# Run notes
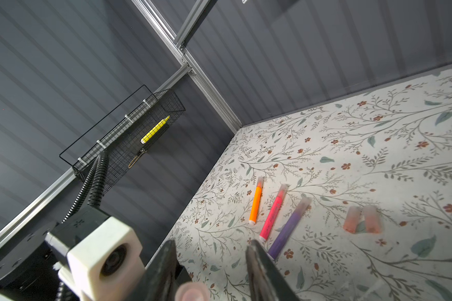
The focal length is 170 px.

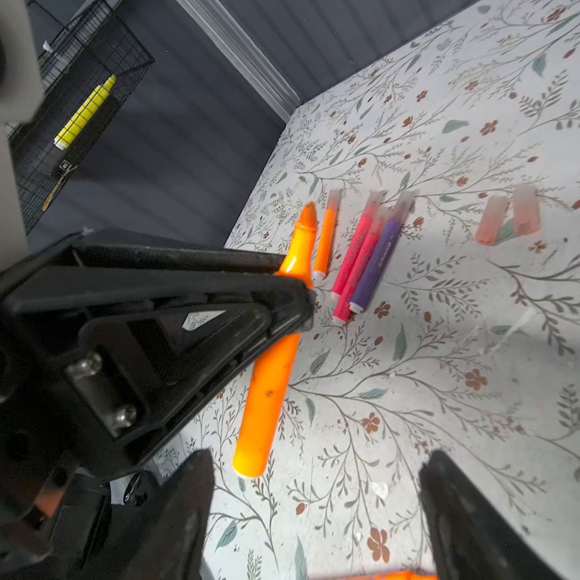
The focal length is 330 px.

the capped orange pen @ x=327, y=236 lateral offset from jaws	15mm to the right.
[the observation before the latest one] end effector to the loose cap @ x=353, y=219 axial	132mm.
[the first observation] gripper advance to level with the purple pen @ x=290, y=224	174mm.
